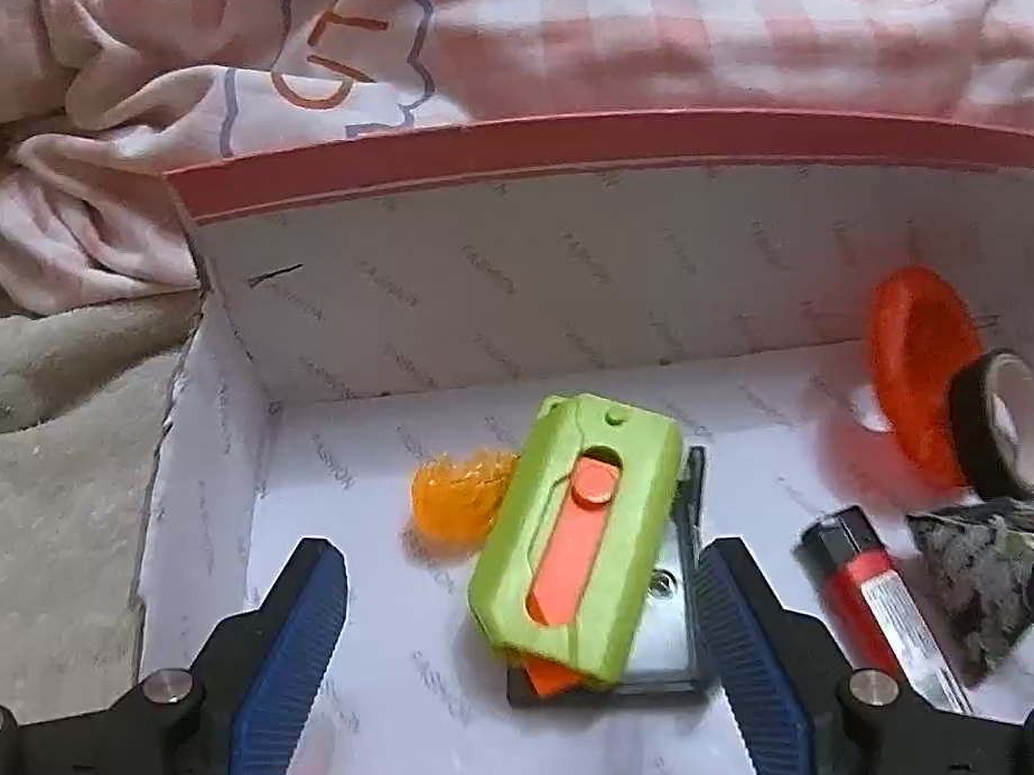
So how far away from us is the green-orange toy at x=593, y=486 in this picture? 15.9 centimetres
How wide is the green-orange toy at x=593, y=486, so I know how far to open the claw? 3.8 centimetres
